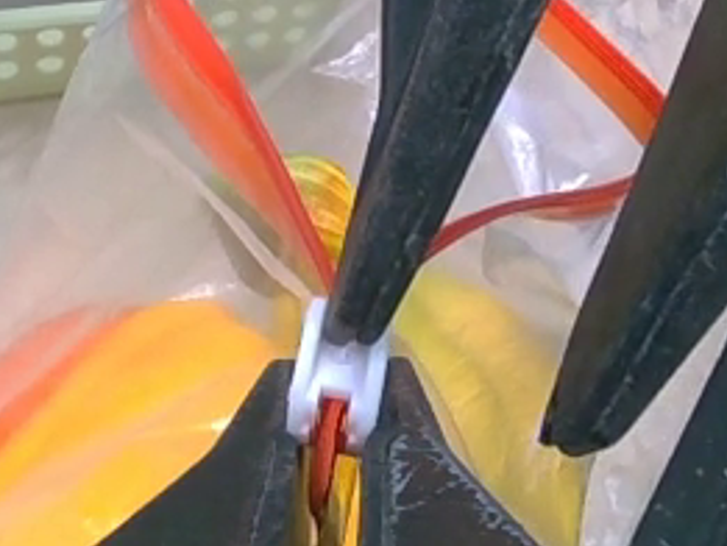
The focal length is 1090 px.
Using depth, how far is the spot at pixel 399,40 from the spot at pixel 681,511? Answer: Around 29.8cm.
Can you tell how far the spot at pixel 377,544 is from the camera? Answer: Maybe 8.9cm.
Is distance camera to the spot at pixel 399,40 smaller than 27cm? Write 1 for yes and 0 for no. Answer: 1
